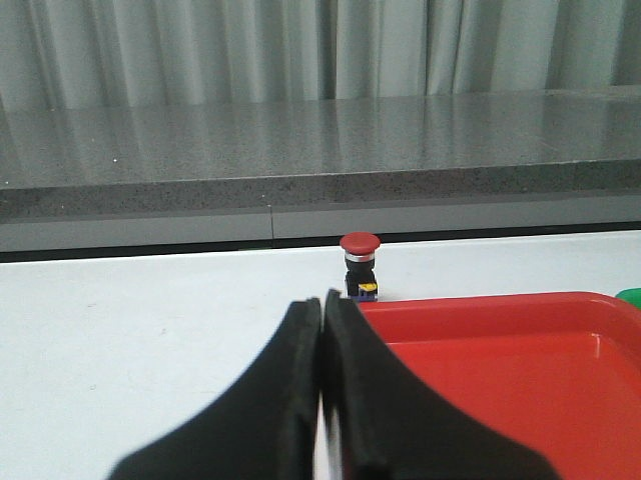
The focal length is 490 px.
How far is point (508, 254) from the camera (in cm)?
60.9
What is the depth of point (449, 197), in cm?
61.8
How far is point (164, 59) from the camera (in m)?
1.10
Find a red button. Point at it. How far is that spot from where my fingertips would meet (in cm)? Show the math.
Where the fingertips would meet: pixel (319, 360), depth ≈ 11.6 cm
Red button: pixel (357, 242), depth ≈ 46.8 cm
Ahead = object depth - fingertip depth = 46.8 - 11.6 = 35.2 cm
Right of the fingertips ≈ 3.5 cm
Down from the fingertips ≈ -1.2 cm
Straight-line distance = √(ahead² + right² + down²) = √(35.2² + 3.5² + (-1.2)²) = 35.4 cm
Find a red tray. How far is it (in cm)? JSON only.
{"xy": [542, 367], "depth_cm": 40.5}
